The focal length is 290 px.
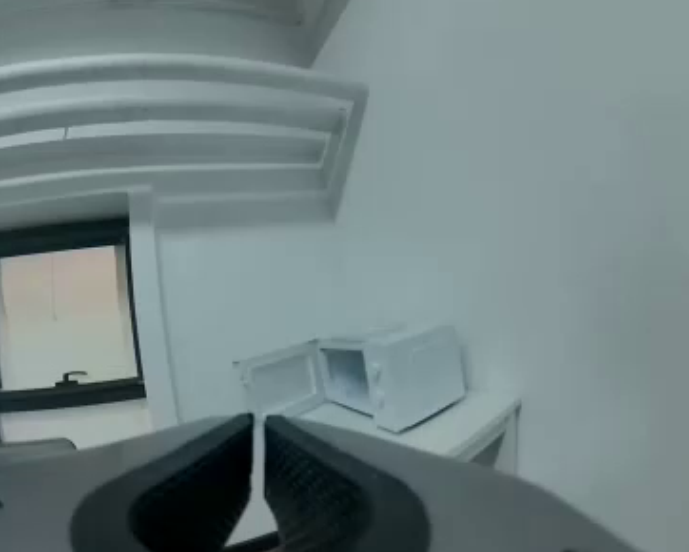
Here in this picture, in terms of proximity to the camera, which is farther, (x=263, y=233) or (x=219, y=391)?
(x=263, y=233)

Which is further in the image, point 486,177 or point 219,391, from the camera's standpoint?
point 219,391

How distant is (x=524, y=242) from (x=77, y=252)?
5.983 ft

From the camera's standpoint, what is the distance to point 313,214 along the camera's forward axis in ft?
4.911

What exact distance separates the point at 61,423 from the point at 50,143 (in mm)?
1364

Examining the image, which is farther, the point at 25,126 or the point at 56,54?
the point at 56,54

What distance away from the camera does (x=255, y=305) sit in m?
1.237

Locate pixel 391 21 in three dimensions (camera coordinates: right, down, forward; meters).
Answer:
(0.252, -1.004, 0.968)

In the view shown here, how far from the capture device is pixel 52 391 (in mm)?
850

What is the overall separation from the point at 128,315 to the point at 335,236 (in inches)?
45.61

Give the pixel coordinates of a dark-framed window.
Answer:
[56, 320]

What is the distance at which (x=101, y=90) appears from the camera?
2.387 ft

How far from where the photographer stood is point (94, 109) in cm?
70.8

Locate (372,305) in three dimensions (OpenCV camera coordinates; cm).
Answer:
(12.5, 13.2, 132.1)

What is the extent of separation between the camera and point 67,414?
0.890 meters

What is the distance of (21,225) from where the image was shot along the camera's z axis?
827 mm

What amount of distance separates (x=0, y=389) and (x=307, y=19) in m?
2.776

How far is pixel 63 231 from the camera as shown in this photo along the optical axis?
3.207ft
